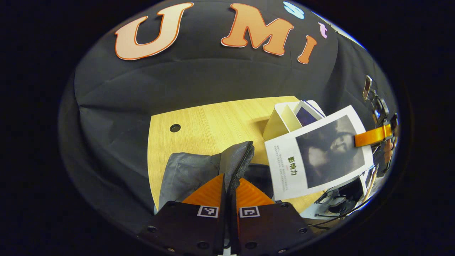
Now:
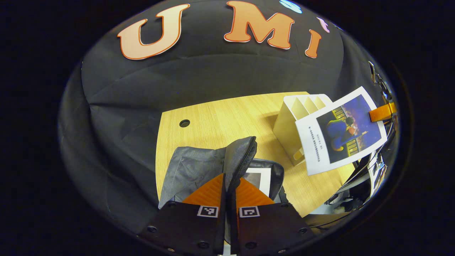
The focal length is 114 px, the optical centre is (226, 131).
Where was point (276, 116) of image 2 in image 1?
[265, 121]
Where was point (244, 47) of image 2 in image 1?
[239, 52]
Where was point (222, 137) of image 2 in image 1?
[213, 143]
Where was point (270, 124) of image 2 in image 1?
[259, 130]
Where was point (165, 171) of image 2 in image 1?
[160, 177]
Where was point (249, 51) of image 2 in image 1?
[243, 56]
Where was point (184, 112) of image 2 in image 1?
[174, 116]
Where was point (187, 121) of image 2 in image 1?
[178, 126]
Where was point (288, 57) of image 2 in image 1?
[281, 63]
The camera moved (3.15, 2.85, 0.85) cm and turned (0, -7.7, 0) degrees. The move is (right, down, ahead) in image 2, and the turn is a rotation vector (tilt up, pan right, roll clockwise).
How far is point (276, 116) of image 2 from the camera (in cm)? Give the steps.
In image 1: (265, 121)
Lens distortion: small
With the camera's turn undone = (265, 121) rotated by (0, 7.7, 0) degrees = (283, 120)
Disparity in x = 283 - 276 = 7 px, too small to triangulate
Estimated depth: about 59.4 cm
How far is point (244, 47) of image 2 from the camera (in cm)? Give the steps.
In image 1: (239, 52)
Lens distortion: too large to triangulate
Estimated depth: about 38.4 cm
